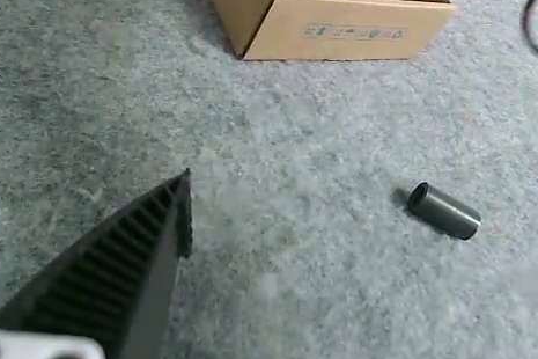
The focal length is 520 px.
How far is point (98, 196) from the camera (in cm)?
22.7
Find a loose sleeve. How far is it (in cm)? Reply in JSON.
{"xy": [443, 212], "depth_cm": 27.9}
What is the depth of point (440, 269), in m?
0.266
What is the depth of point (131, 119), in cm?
26.1
